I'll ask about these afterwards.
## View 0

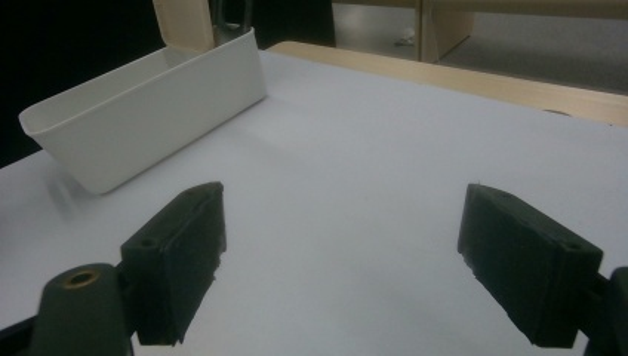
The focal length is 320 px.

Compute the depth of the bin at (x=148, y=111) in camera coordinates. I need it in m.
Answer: Approx. 0.360 m.
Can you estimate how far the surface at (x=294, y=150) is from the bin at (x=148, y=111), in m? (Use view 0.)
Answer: Approx. 0.169 m.
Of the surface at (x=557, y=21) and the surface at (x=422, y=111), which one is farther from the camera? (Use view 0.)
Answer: The surface at (x=557, y=21).
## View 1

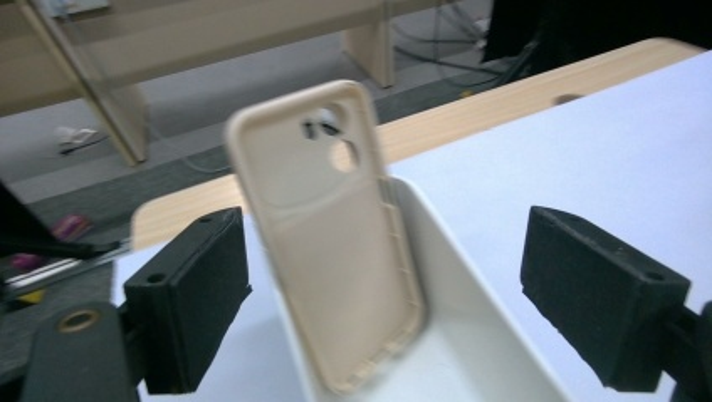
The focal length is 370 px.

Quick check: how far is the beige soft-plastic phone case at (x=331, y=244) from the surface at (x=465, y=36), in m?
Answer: Approx. 2.248 m.
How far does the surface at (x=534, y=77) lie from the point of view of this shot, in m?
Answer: Approx. 0.522 m.
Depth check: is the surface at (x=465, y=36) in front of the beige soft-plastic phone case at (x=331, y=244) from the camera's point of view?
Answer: No.
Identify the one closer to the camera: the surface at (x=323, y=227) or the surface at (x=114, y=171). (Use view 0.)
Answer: The surface at (x=323, y=227).
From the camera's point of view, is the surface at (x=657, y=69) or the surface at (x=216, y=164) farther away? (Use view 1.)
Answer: The surface at (x=216, y=164).
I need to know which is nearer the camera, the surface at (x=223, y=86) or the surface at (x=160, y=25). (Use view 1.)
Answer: The surface at (x=160, y=25).
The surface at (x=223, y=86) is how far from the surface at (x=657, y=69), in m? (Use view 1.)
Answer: Approx. 1.952 m.
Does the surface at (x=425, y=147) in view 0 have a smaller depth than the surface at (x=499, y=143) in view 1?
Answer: Yes.
